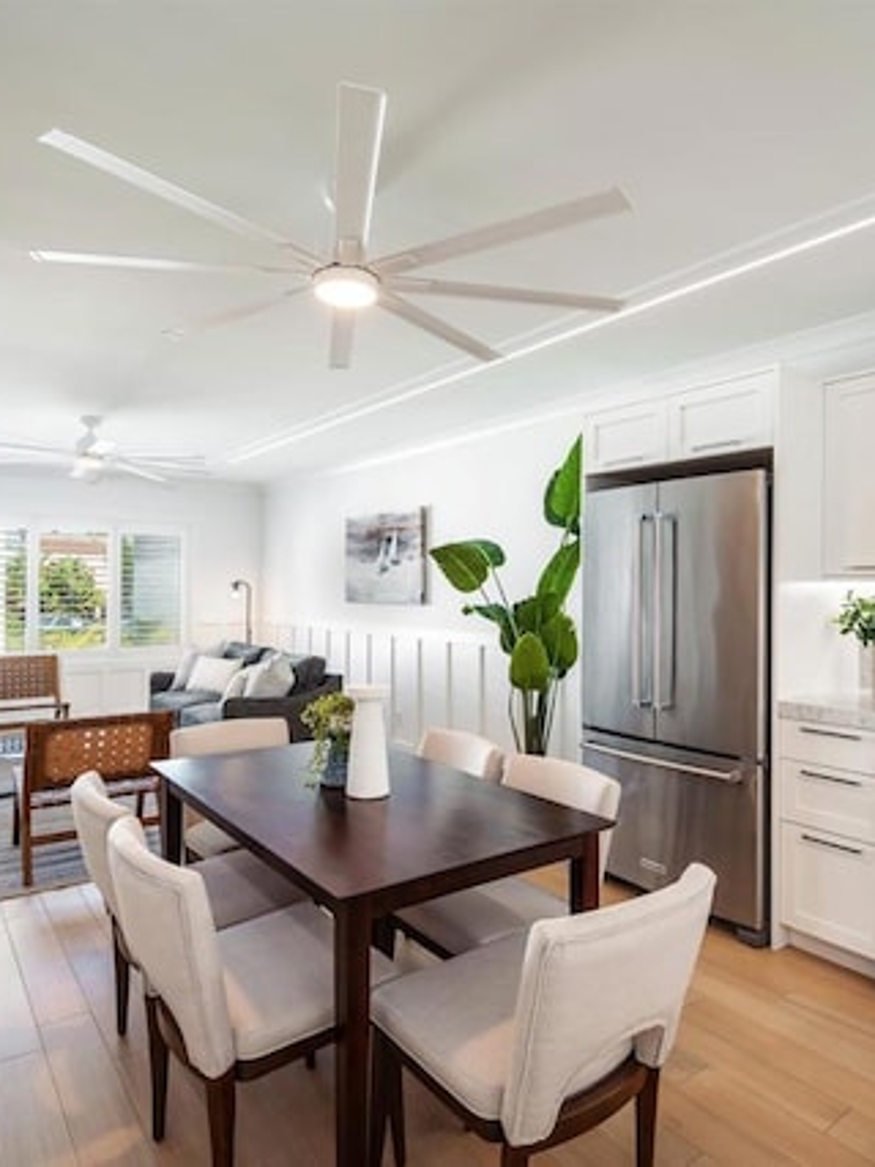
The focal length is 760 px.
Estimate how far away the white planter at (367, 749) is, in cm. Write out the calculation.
Edges: (367, 684), (367, 800)
Physical span ≈ 35.4 cm
Span in the image = 800 − 684 = 116 px
Depth = focal length × physical span ÷ span in the image = 760 × 35.4 ÷ 116 = 231.9 cm
